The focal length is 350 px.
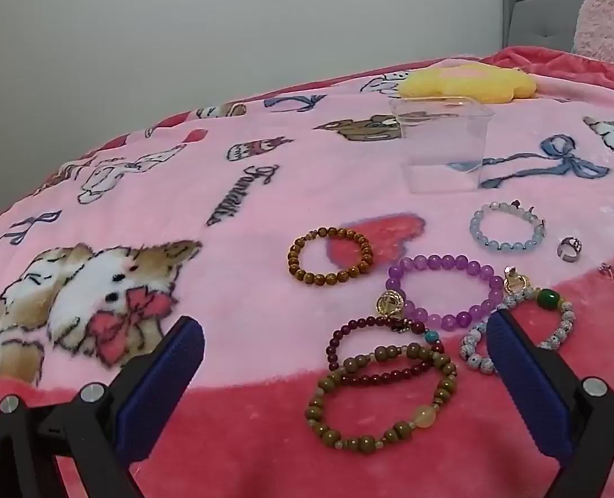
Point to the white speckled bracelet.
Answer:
(569, 318)

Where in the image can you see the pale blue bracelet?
(508, 227)

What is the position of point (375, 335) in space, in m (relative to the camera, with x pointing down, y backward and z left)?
(0.051, -0.199, -0.040)

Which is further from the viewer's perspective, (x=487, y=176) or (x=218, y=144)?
(x=218, y=144)

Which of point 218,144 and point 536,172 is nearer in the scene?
point 536,172

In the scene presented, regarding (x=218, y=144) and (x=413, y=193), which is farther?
(x=218, y=144)

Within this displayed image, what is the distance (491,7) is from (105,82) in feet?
5.915

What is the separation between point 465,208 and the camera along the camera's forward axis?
281 millimetres

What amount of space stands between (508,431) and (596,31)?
110.1 centimetres

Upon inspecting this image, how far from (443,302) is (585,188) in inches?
8.32

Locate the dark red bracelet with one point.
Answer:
(380,350)

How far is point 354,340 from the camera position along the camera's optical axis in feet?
0.653

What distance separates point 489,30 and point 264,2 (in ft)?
3.393

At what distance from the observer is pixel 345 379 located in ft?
0.575

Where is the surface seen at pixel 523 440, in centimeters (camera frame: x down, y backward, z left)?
(9.2, -12.0, -9.5)

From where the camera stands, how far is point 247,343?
0.210m

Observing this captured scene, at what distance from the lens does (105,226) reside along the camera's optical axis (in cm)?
40.0

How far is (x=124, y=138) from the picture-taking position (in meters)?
1.100

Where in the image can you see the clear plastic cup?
[443, 149]

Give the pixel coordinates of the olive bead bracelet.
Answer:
(383, 395)

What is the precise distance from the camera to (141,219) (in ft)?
1.293

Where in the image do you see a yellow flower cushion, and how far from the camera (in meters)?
(468, 84), 0.573 meters

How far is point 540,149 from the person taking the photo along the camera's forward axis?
35.7cm
